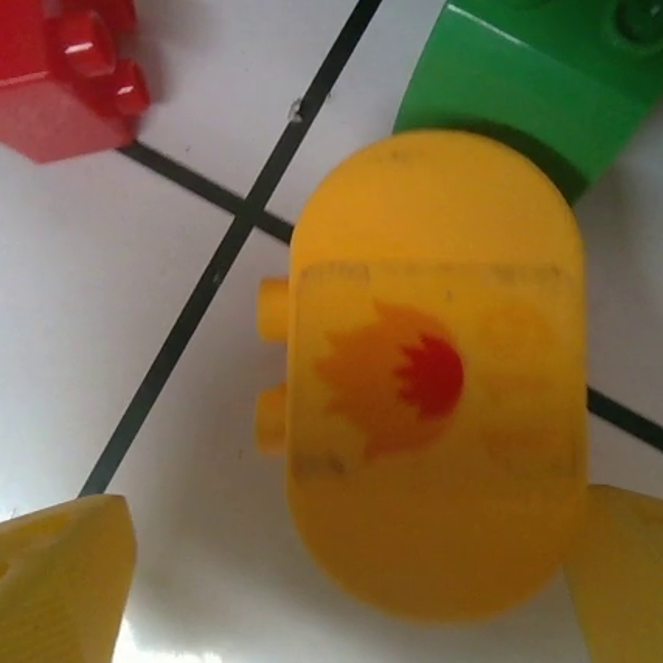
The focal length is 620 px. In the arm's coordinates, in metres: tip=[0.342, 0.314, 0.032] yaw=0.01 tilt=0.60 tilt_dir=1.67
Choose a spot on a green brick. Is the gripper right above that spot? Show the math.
Green brick: at (539, 42)
Spot straight below the gripper: (343, 523)
Offset right in the picture ~ 0.029 m
Offset up in the picture ~ 0.066 m
Picture right, in the arm's axes = (cos(yaw), sin(yaw)) = (cos(0.01), sin(0.01)) = (1.000, 0.010)
Picture up, in the arm's axes = (-sin(yaw), cos(yaw)) = (-0.010, 1.000)
Move = offset right * picture right + offset up * picture up = 0.029 * (1.000, 0.010) + 0.066 * (-0.010, 1.000) = (0.028, 0.066) m
New position = tip + move = (0.342, 0.314) + (0.028, 0.066) = (0.370, 0.380) m
Length of the move = sqrt(0.028**2 + 0.066**2) = 0.072 m
Lined up (within 0.02 m)? 0.072 >= 0.02, so no
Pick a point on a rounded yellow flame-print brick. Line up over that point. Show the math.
Rounded yellow flame-print brick: at (432, 384)
Spot straight below the gripper: (343, 523)
Offset right in the picture ~ 0.012 m
Offset up in the picture ~ 0.021 m
Picture right, in the arm's axes = (cos(yaw), sin(yaw)) = (cos(0.01), sin(0.01)) = (1.000, 0.010)
Picture up, in the arm's axes = (-sin(yaw), cos(yaw)) = (-0.010, 1.000)
Move = offset right * picture right + offset up * picture up = 0.012 * (1.000, 0.010) + 0.021 * (-0.010, 1.000) = (0.012, 0.021) m
New position = tip + move = (0.342, 0.314) + (0.012, 0.021) = (0.354, 0.335) m
Length of the move = sqrt(0.012**2 + 0.021**2) = 0.024 m
Already lined up (within 0.02 m)? 0.024 >= 0.02, so no
